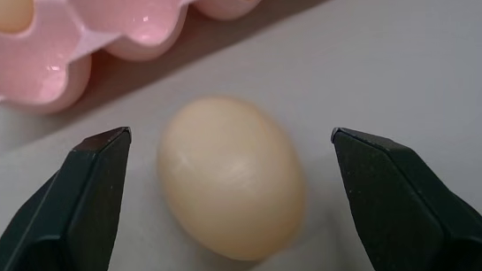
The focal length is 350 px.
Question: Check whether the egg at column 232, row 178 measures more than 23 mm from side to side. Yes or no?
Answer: yes

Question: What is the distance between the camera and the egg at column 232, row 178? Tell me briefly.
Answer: Estimated at 84 mm.

